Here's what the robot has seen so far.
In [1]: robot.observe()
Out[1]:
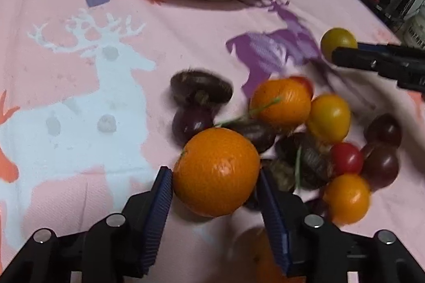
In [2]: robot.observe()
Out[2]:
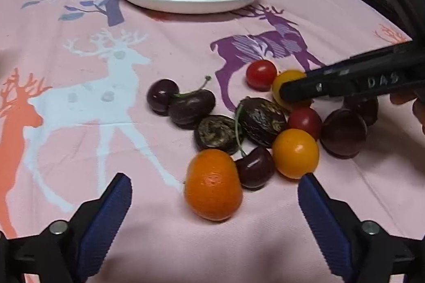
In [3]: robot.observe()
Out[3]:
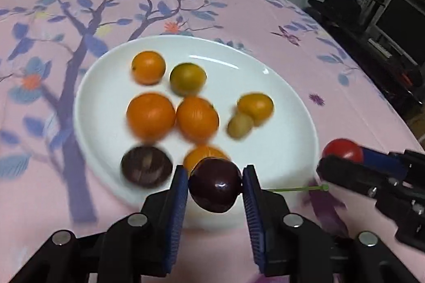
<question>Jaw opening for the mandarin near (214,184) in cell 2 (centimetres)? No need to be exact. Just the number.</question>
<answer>3</answer>
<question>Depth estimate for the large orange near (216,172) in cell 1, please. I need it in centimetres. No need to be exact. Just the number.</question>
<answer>11</answer>
